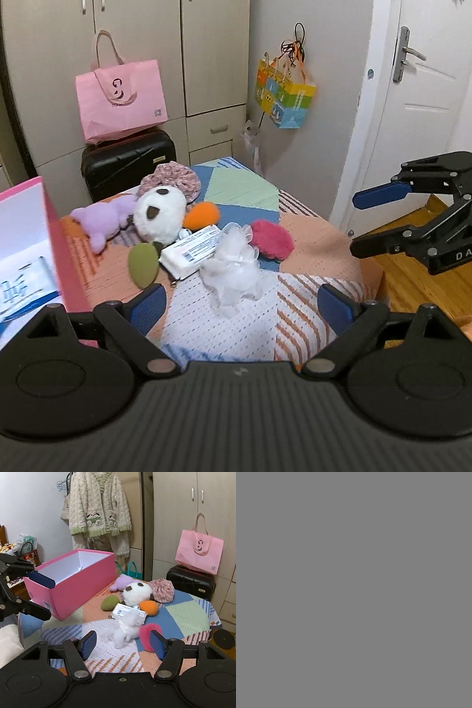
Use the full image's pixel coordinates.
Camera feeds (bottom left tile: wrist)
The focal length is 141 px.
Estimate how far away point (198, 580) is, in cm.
81.0
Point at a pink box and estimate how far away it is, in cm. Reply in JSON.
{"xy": [79, 586], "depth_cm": 38.7}
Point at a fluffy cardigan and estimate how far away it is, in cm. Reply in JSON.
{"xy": [98, 505], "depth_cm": 88.1}
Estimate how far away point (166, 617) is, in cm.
36.3
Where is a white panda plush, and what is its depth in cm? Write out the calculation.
Position in the image: (136, 593)
Edges: (122, 600), (150, 586)
Size in the image = √((150 − 122)² + (600 − 586)²) = 31 px
Actual size ≈ 8.5 cm
Depth = focal length × actual size ÷ size in the image = 141 × 8.5 ÷ 31 = 38.7 cm
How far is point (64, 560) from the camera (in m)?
0.529
